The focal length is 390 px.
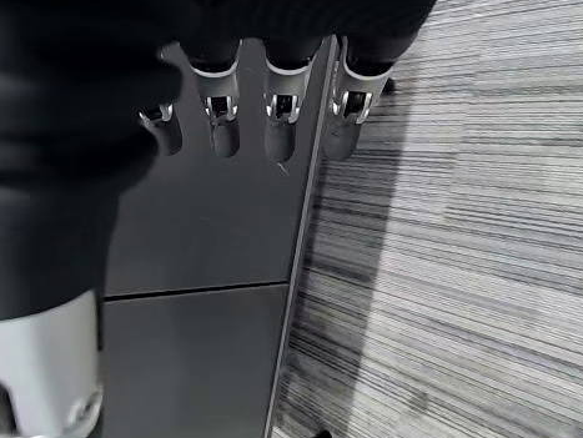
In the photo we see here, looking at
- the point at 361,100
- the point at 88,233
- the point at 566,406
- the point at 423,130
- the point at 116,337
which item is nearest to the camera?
the point at 88,233

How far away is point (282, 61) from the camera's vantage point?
139 mm

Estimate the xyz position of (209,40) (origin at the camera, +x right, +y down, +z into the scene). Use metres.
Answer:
(-0.018, -0.038, 0.085)

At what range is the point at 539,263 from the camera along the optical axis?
564mm

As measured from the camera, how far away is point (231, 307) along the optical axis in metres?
0.460

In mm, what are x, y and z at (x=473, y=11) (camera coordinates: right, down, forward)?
(270, -309, 644)

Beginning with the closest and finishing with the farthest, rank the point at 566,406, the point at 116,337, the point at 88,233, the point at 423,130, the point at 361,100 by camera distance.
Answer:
the point at 88,233 < the point at 361,100 < the point at 116,337 < the point at 566,406 < the point at 423,130

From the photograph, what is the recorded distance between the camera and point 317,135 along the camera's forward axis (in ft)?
1.821

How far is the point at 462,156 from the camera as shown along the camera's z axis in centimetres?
63.5

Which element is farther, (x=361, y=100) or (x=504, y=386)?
(x=504, y=386)

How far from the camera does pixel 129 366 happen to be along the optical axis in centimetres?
36.5

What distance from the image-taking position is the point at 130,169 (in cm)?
7.3

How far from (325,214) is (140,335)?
18.46 inches

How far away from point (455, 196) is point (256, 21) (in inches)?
23.98

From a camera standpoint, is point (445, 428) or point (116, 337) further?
point (445, 428)

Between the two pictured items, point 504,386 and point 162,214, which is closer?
point 162,214

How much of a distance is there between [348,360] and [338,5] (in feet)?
2.309

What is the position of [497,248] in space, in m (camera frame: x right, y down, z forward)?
(0.292, 0.045, 0.595)

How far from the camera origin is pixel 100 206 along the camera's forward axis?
0.070m

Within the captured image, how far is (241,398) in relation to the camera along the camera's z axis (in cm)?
50.1

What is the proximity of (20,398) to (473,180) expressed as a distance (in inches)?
25.49

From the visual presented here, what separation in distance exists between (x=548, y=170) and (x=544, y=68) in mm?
140

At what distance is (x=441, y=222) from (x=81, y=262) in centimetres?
63.3
